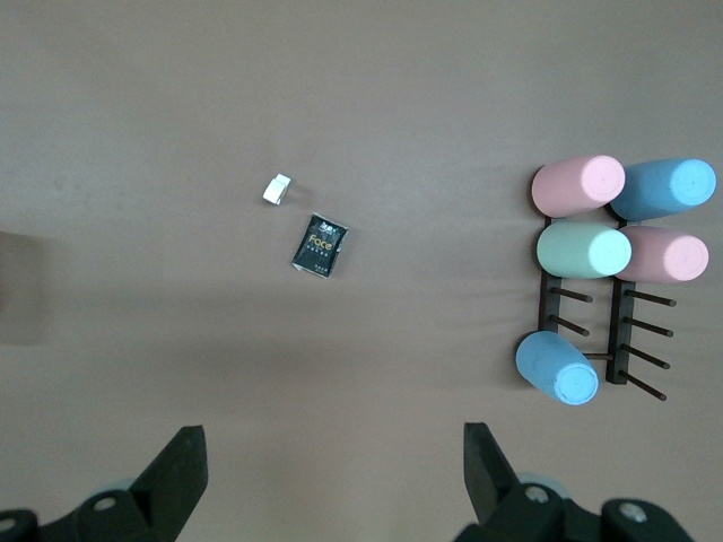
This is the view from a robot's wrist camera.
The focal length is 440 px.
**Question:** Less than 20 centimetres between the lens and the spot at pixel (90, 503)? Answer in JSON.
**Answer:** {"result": true}

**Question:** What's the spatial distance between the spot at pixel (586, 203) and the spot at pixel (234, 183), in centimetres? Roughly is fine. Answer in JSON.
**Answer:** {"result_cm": 46}

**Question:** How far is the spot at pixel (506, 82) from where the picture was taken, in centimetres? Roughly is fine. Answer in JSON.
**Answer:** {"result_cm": 59}

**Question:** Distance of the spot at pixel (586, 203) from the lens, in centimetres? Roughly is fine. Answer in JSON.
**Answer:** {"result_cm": 51}

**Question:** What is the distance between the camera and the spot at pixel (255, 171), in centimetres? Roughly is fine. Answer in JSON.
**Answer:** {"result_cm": 61}

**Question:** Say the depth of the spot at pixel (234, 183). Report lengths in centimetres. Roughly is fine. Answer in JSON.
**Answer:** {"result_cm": 61}

